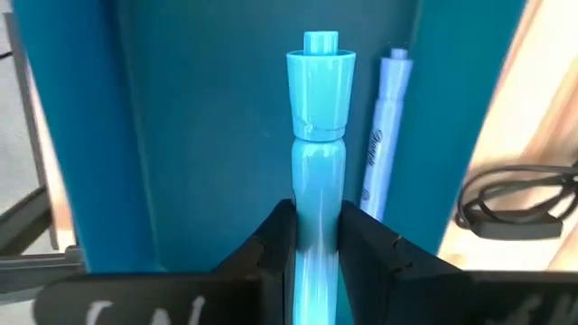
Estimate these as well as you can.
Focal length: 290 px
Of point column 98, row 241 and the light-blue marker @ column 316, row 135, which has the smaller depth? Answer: The light-blue marker @ column 316, row 135.
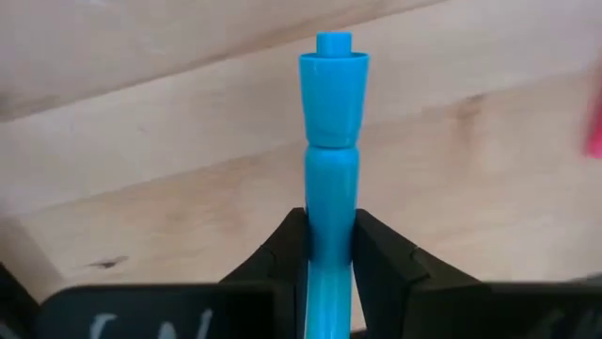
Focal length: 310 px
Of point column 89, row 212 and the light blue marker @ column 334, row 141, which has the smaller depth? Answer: The light blue marker @ column 334, row 141.
